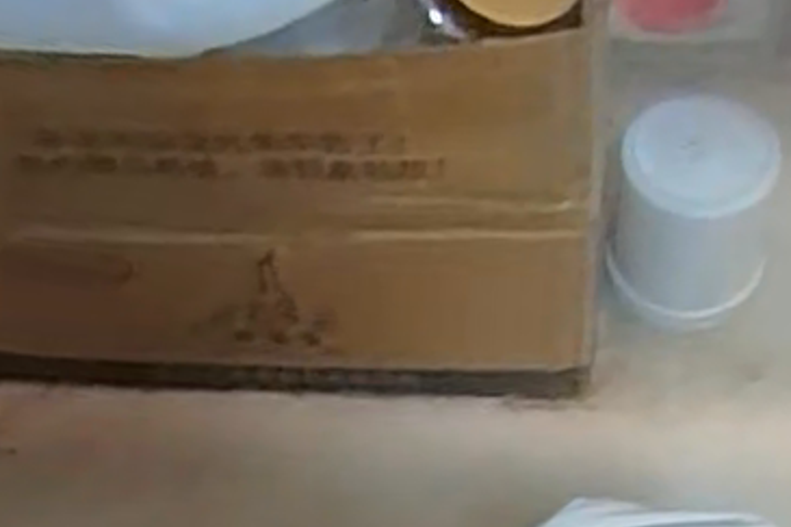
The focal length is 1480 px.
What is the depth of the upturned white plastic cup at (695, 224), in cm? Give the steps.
Endpoints: (691, 94), (691, 327)
True size ≈ 16.3 cm
Size in the image = 327 - 94 = 233 px
Depth = focal length * true size / size in the image = 1480 * 16.3 / 233 = 103.5 cm
